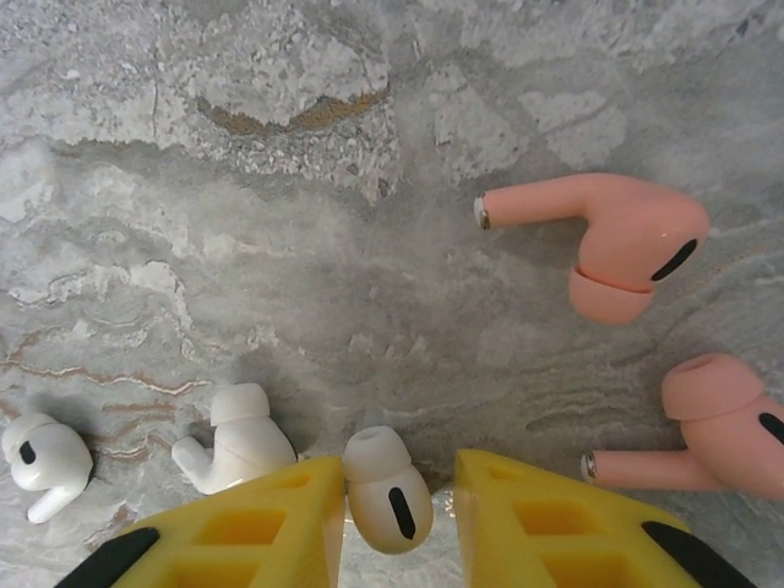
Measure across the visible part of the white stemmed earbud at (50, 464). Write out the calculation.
Real size ≈ 2.6 cm
Edges: (31, 413), (66, 505)
Size in pixels = sqrt((66 - 31)^2 + (505 - 413)^2) = 98 px
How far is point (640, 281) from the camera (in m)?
0.068
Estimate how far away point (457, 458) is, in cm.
8.9
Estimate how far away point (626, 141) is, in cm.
7.5
